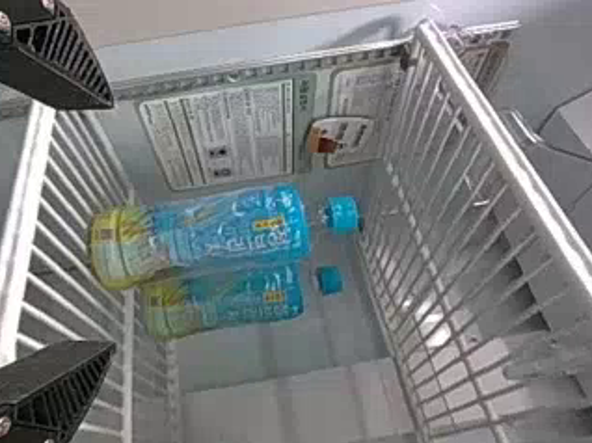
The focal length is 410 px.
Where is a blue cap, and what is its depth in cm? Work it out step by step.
Position in the image: (341, 207)
Edges: (340, 198), (345, 233)
Size in the image = √((345 − 340)² + (233 − 198)²) = 35 px
Actual size ≈ 2.9 cm
Depth = focal length × actual size / size in the image = 410 × 2.9 / 35 = 34.0 cm
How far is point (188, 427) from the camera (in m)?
0.473
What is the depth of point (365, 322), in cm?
54.2
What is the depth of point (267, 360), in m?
0.526
